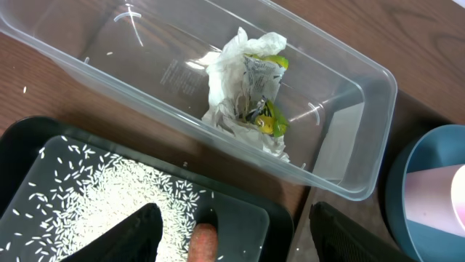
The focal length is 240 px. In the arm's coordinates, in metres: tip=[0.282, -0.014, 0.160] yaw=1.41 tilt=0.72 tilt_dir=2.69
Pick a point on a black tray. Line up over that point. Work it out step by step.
Black tray: at (27, 135)
Going straight down, the gripper lands at: (194, 196)
Offset right in the picture ≈ -0.155 m
Offset up in the picture ≈ 0.054 m
Picture right, in the arm's axes = (cos(yaw), sin(yaw)) = (cos(1.41), sin(1.41)) = (0.160, 0.987)
Picture up, in the arm's axes = (-sin(yaw), cos(yaw)) = (-0.987, 0.160)
Move = offset right × picture right + offset up × picture up = -0.155 × (0.160, 0.987) + 0.054 × (-0.987, 0.160) = (-0.078, -0.144) m
New position = tip + move = (0.282, -0.014) + (-0.078, -0.144) = (0.204, -0.158) m
Length of the move = √((-0.078)² + (-0.144)²) = 0.164 m
Lined up already (within 0.02 m)? 0.164 ≥ 0.02, so no
